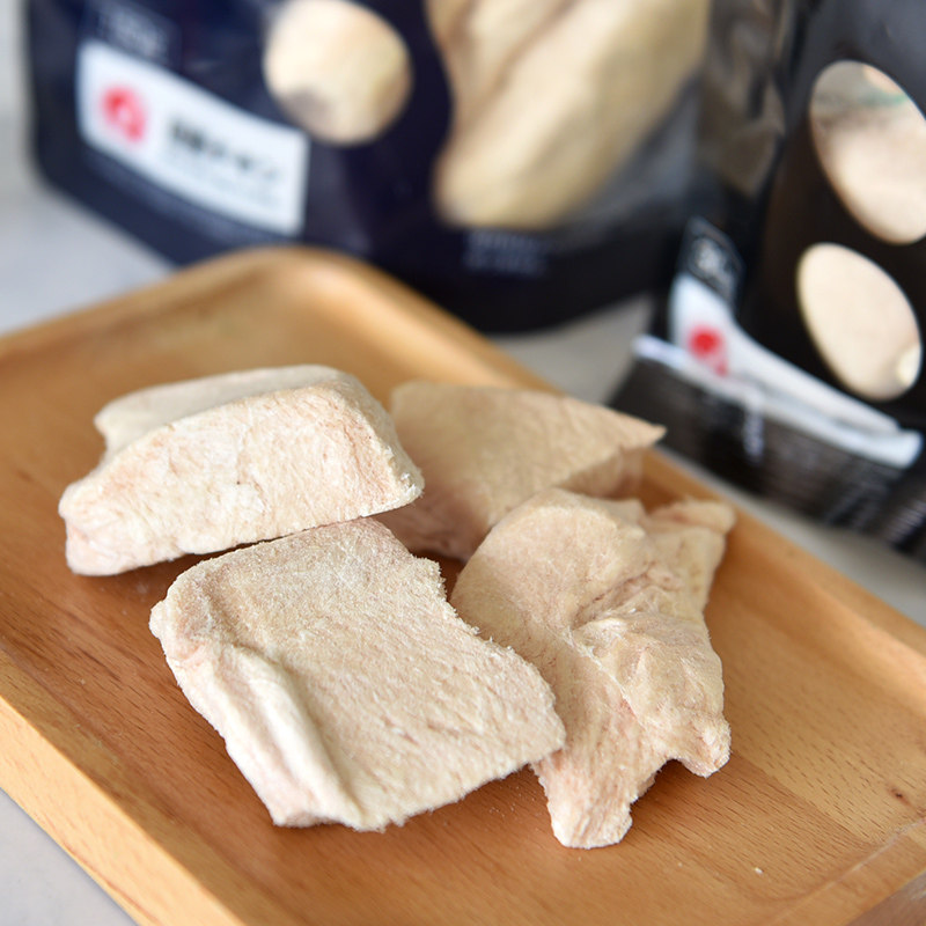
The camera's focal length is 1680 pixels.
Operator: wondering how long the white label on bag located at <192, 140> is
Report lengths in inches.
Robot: ~1.9 inches
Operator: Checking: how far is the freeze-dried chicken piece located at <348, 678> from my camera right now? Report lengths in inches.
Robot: ~8.5 inches
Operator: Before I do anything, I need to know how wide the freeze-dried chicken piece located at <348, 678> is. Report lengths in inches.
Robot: ~1.5 inches
